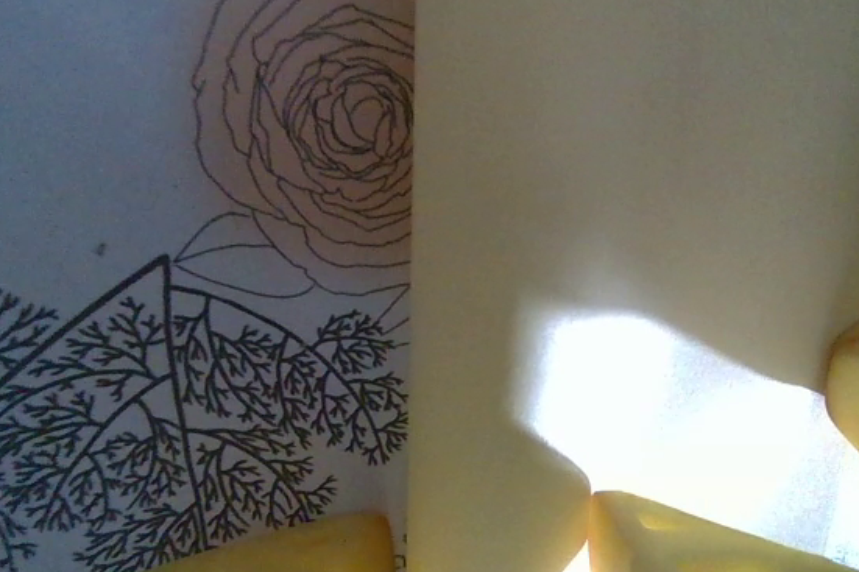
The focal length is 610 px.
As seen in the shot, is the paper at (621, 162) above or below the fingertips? above
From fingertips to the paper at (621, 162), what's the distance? 5.8 cm
